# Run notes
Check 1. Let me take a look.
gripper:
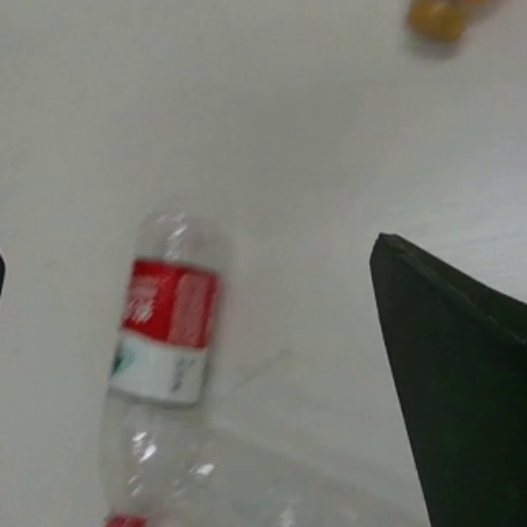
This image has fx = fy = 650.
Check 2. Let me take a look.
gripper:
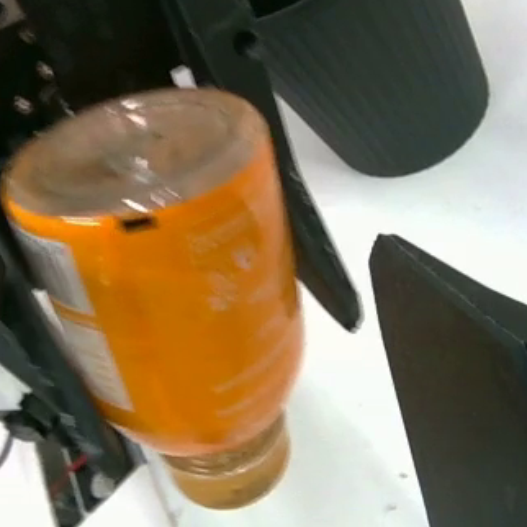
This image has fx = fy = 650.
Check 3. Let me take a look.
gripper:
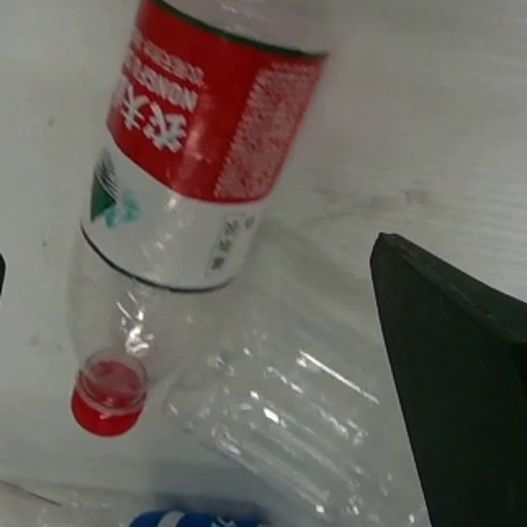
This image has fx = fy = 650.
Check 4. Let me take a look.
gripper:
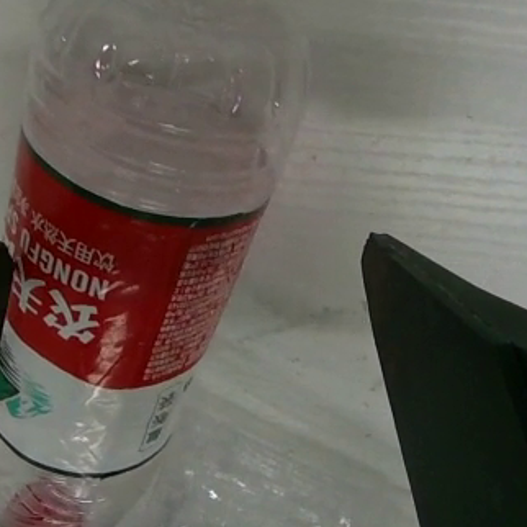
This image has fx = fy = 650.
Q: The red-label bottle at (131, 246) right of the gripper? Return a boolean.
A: False
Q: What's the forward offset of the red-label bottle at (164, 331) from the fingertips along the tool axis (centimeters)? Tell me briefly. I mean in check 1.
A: The red-label bottle at (164, 331): 10.8 cm.
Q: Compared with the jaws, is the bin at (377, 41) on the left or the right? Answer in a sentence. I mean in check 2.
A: It's right for the bin at (377, 41).
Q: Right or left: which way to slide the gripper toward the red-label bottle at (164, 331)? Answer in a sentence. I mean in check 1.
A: For the red-label bottle at (164, 331), it's left.
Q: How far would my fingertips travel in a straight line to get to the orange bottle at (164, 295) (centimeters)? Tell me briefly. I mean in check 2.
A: Around 1.1 cm, I'd say.
